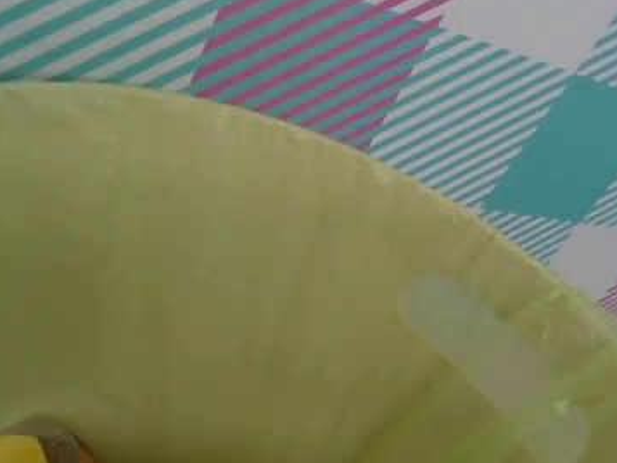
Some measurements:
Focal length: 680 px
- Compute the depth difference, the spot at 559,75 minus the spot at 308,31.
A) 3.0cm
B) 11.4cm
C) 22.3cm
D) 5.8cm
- D) 5.8cm
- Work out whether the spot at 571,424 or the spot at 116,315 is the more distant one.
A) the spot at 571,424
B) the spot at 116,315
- B) the spot at 116,315
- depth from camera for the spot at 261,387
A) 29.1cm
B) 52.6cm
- A) 29.1cm
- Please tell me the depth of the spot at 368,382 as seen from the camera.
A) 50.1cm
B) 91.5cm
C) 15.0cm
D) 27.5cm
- D) 27.5cm
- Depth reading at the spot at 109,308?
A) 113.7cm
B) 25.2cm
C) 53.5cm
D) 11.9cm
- B) 25.2cm
